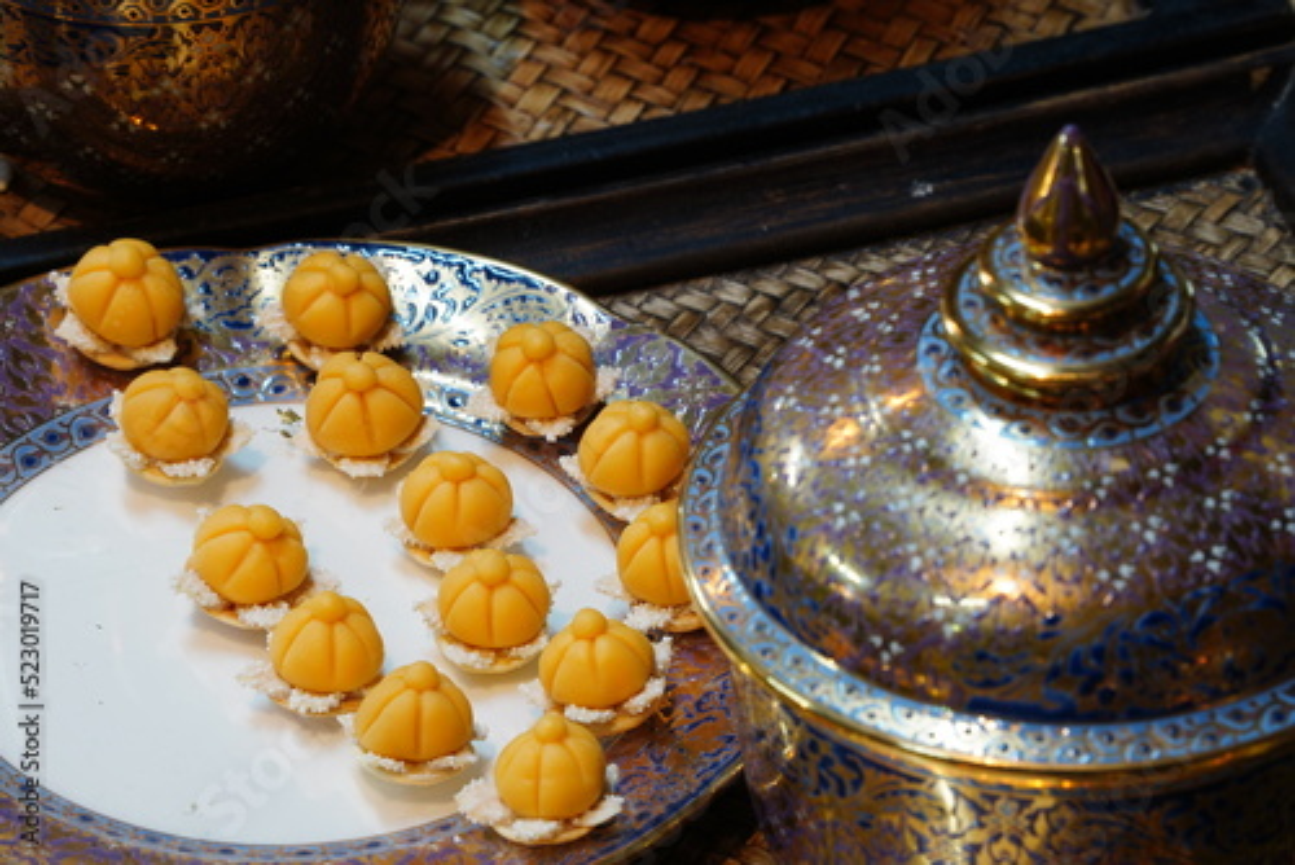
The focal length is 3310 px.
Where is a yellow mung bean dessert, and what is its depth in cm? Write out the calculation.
Position in the image: (545, 786)
Edges: (464, 814), (607, 762)
Apparent size = sqrt((607 - 464)^2 + (814 - 762)^2) = 152 px
Actual size ≈ 3.3 cm
Depth = focal length * actual size / apparent size = 3310 * 3.3 / 152 = 71.9 cm
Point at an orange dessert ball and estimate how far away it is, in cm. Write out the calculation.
Position in the image: (415, 716)
Edges: (356, 721), (470, 710)
Apparent size = sqrt((470 - 356)^2 + (721 - 710)^2) = 115 px
Actual size ≈ 2.5 cm
Depth = focal length * actual size / apparent size = 3310 * 2.5 / 115 = 72.0 cm
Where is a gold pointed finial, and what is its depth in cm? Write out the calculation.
Position in the image: (1068, 205)
Edges: (1068, 268), (1070, 128)
Apparent size = sqrt((1070 - 1068)^2 + (268 - 128)^2) = 140 px
Actual size ≈ 2.6 cm
Depth = focal length * actual size / apparent size = 3310 * 2.6 / 140 = 61.5 cm
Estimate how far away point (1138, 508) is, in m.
0.618
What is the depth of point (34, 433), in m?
0.827
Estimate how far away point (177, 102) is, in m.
0.863
